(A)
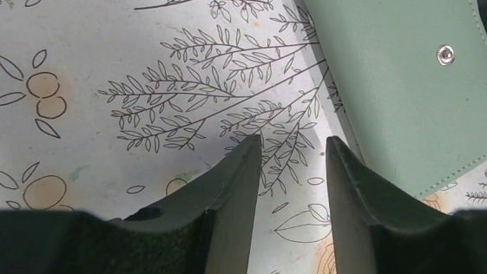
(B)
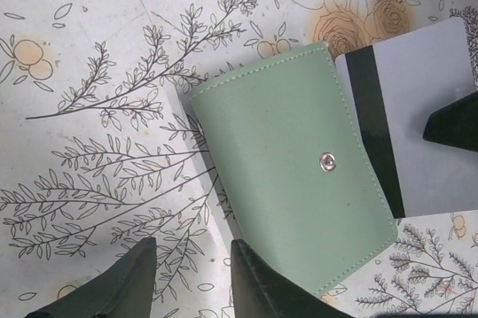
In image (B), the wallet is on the right.
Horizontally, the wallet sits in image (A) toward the right.
